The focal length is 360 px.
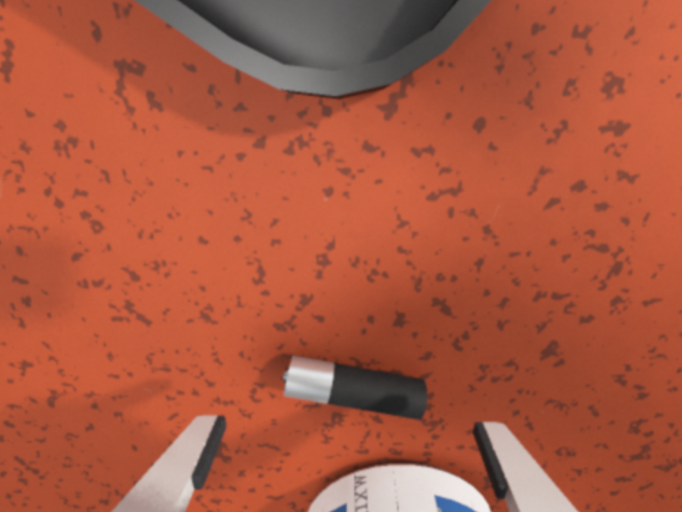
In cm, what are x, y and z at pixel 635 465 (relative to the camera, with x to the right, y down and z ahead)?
(12.6, 8.9, 15.1)

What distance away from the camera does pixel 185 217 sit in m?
0.115

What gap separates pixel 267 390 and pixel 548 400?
110mm

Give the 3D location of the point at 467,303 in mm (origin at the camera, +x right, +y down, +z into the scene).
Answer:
(44, 17, 124)

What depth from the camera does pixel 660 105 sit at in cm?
9.9

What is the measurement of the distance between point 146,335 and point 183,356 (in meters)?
0.015

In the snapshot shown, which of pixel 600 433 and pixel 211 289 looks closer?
pixel 211 289

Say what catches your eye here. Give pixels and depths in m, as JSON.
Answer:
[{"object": "battery", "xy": [355, 387], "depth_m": 0.124}]

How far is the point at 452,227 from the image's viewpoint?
0.374 ft

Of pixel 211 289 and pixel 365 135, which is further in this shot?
pixel 211 289

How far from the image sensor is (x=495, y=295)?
123 mm

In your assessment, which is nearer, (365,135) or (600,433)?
(365,135)

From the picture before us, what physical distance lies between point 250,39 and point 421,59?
46mm

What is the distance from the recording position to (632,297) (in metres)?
0.122

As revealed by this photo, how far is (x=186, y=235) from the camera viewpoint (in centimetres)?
11.7

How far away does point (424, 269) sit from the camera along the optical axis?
12.0 cm

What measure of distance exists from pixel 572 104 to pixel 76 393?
20.3 cm

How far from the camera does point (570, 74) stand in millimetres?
97
